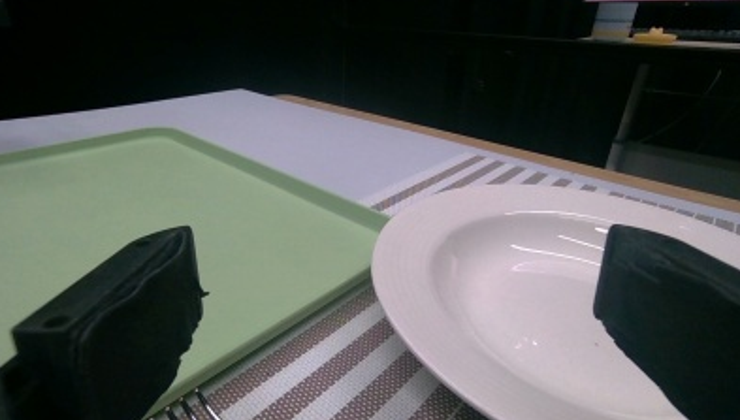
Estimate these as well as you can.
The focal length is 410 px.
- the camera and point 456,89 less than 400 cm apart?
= yes
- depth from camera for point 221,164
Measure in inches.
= 15.8
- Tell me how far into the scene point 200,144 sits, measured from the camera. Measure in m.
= 0.435
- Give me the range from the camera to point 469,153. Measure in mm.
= 466
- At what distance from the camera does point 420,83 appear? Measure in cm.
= 158.0
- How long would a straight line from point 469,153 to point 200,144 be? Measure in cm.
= 29.6
